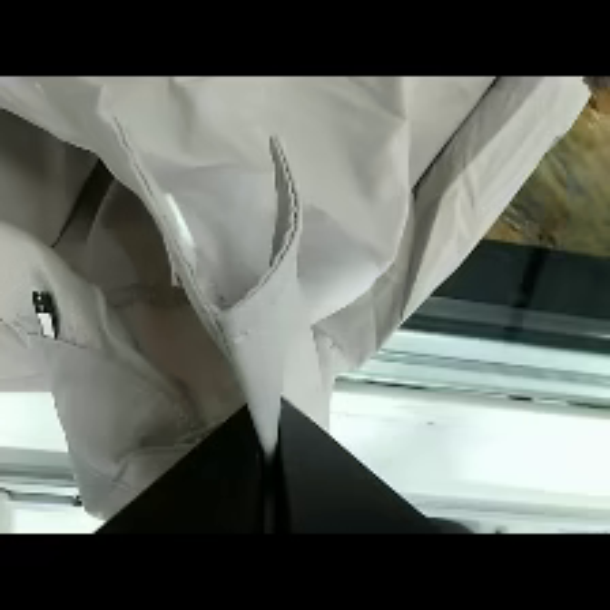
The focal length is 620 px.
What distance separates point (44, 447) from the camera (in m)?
0.41

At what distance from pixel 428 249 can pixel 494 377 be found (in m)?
0.12

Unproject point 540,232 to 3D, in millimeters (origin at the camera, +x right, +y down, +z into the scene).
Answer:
(172, -66, 390)

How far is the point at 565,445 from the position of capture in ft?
1.47

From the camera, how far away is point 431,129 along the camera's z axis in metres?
0.34

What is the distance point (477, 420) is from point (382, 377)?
7.9 centimetres

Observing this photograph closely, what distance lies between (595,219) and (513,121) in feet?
0.33

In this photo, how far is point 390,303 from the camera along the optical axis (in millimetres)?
389

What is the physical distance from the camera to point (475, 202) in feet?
1.15

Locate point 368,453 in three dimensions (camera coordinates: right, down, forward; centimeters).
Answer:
(7.3, 8.0, 43.7)

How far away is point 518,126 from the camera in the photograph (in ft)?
1.09

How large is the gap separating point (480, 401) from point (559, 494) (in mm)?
103

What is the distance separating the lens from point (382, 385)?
1.382 ft

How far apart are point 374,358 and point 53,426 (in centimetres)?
21.5

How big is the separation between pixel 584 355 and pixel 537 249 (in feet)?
0.29

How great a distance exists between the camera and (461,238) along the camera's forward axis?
36.1 centimetres

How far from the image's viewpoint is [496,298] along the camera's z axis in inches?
15.96

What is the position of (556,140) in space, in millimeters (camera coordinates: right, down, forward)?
(167, -113, 358)
